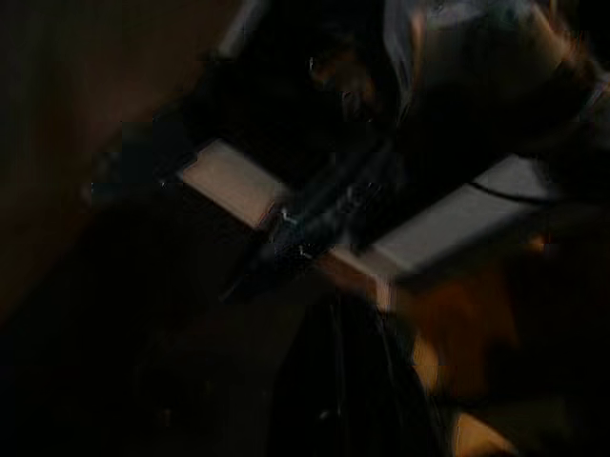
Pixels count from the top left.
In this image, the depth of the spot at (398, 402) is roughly 0.071 m.
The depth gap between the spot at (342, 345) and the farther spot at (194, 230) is 0.793 m.
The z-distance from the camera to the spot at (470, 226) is 0.861 m.
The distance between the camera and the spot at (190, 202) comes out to 0.900 m.
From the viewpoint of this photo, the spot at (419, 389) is 0.075 m away.
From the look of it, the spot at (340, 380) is 0.077 m from the camera.
